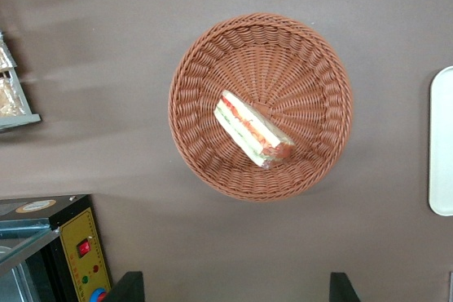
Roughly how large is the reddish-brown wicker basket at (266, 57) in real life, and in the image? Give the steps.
Actual span ≈ 29.1 cm
Opposite edges: (217, 189), (304, 25)
Span in pixels = √((304 - 217)² + (189 - 25)²) = 186 px
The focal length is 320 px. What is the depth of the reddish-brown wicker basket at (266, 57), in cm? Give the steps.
Distance = focal length × actual span / span in pixels = 320 × 29.1 / 186 = 50.1 cm
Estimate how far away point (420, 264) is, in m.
0.623
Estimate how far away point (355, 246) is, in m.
0.618
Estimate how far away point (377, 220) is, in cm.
60.1
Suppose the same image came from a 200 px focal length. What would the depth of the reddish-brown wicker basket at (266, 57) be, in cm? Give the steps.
Distance = focal length × actual span / span in pixels = 200 × 29.1 / 186 = 31.3 cm
